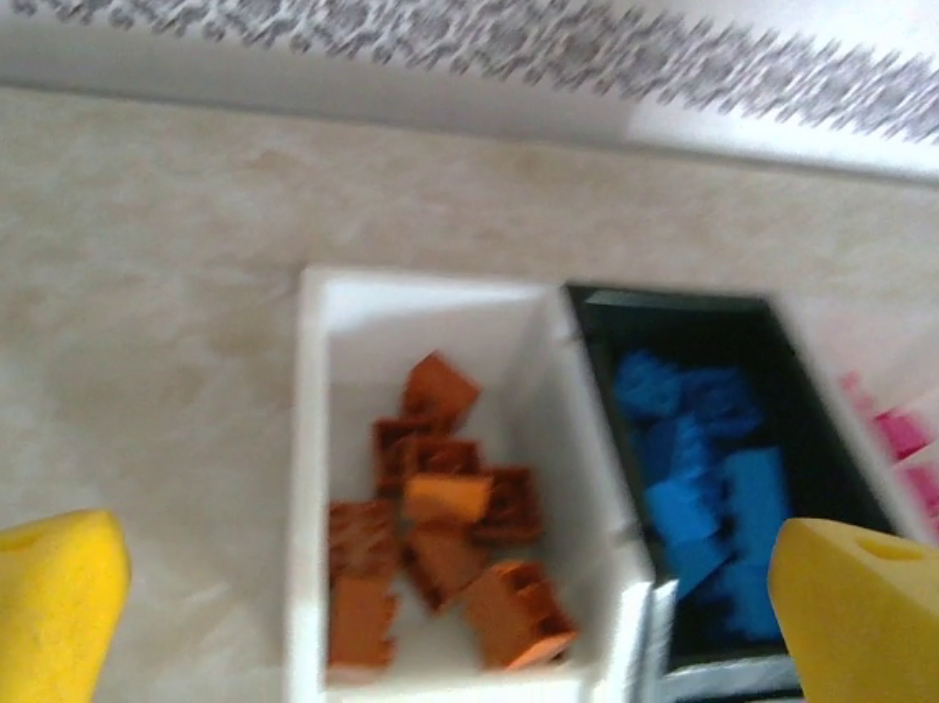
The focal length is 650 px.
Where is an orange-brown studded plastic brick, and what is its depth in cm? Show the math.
Position in the image: (442, 394)
Endpoints: (409, 377), (468, 412)
Size in pixels = √((468 − 409)² + (412 − 377)²) = 69 px
Physical size ≈ 3.3 cm
Depth = focal length × physical size / size in pixels = 650 × 3.3 / 69 = 31.1 cm
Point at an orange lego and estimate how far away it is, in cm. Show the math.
Position in the image: (523, 628)
Endpoints: (475, 630), (555, 600)
Size in pixels = √((555 − 475)² + (630 − 600)²) = 85 px
Physical size ≈ 3.2 cm
Depth = focal length × physical size / size in pixels = 650 × 3.2 / 85 = 24.5 cm
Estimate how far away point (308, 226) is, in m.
0.408
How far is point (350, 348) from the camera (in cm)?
31.2
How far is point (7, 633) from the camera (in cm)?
7.0
